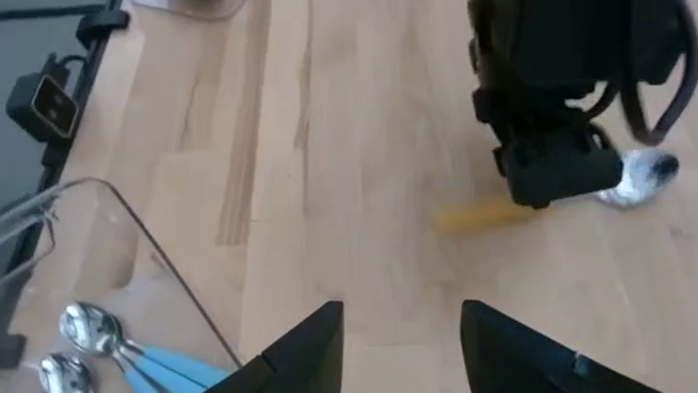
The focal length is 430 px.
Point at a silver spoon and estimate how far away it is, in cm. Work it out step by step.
Pixel: (62, 369)
Endpoints: (40, 379), (92, 379)
Apparent span = 92 - 40 = 52 px
Physical span ≈ 3.6 cm
Distance from the camera = focal length · physical span / apparent span = 430 · 3.6 / 52 = 29.8 cm
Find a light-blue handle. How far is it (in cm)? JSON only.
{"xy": [204, 372], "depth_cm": 29.8}
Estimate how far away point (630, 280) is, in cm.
31.3
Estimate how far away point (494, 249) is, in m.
0.332
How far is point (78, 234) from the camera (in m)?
0.367
